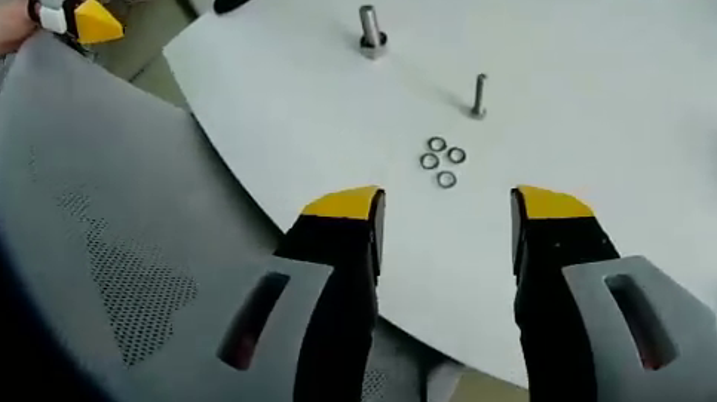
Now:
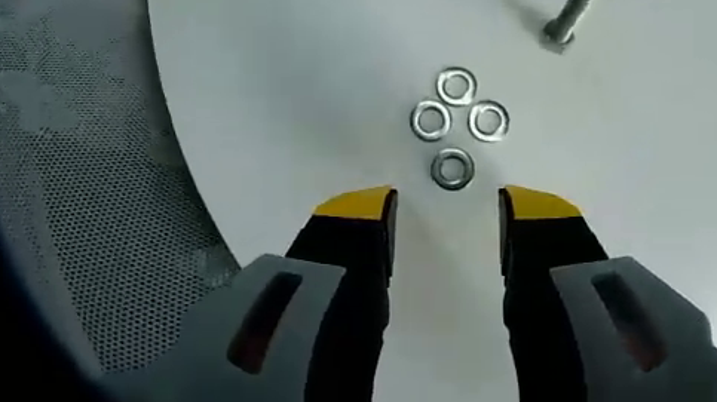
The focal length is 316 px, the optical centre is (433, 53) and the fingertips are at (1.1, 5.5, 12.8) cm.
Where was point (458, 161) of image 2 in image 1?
[448, 174]
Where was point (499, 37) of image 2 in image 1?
[448, 120]
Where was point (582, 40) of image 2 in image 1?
[491, 111]
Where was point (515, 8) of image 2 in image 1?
[454, 104]
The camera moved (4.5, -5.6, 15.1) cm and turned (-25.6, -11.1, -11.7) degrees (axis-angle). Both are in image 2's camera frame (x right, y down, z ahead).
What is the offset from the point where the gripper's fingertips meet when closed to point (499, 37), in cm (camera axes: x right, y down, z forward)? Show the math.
In image 1: (448, 120)
Lens distortion: small
Corrected for the turn = (448, 120) rotated by (25.6, 11.1, 11.7) degrees = (512, -15)
Disparity in y = -15 − 37 = -52 px
Pixels from centre = -15 − 53 = -68 px
Depth = (focal length × move down − pixels from centre × move ahead) / disparity = (316 × (-5.6) − (-68) × 15.1) / (-52) = (-1769.6 − (-1026.8)) / (-52) = -742.8 / (-52) = 14.3 cm
Right of the camera = (x − centre x) × depth / focal length = (499 − 433) × 14.3 / 316 = 3.0 cm
Down from the camera = (y − centre y) × depth / focal length = (37 − 53) × 14.3 / 316 = -0.7 cm
From the fingertips = (right, down, depth) − fingertips = (3.0, -0.7, 14.3) − (1.1, 5.5, 12.8) = (1.9, -6.2, 1.5) cm
Is that point where the fingertips would close? no
